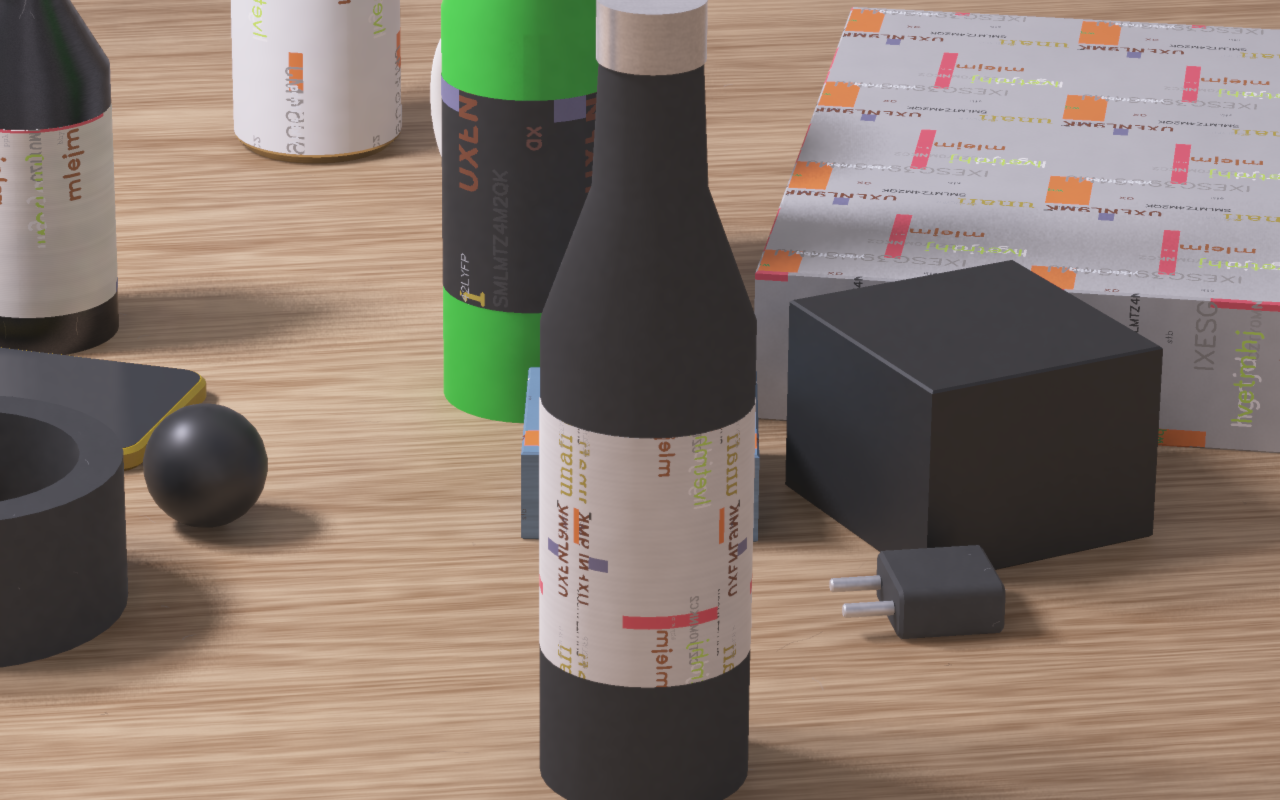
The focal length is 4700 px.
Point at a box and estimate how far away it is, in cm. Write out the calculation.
Location: (973, 415)
Opposite edges: (787, 410), (1158, 418)
Apparent size = sqrt((1158 - 787)^2 + (418 - 410)^2) = 371 px
Real size: about 12.2 cm
Distance from the camera = focal length * real size / apparent size = 4700 * 12.2 / 371 = 154.6 cm
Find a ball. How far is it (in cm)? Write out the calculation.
Location: (205, 465)
Opposite edges: (161, 422), (248, 509)
Apparent size = sqrt((248 - 161)^2 + (509 - 422)^2) = 123 px
Real size: about 3.9 cm
Distance from the camera = focal length * real size / apparent size = 4700 * 3.9 / 123 = 149.0 cm
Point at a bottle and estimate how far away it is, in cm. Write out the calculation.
Location: (647, 444)
Opposite edges: (540, 399), (755, 400)
Apparent size = sqrt((755 - 540)^2 + (400 - 399)^2) = 215 px
Real size: about 5.9 cm
Distance from the camera = focal length * real size / apparent size = 4700 * 5.9 / 215 = 129.0 cm
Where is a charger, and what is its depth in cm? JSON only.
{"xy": [931, 592], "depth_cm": 142.7}
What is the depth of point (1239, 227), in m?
1.62
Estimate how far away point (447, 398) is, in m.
1.61
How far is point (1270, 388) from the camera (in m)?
1.56
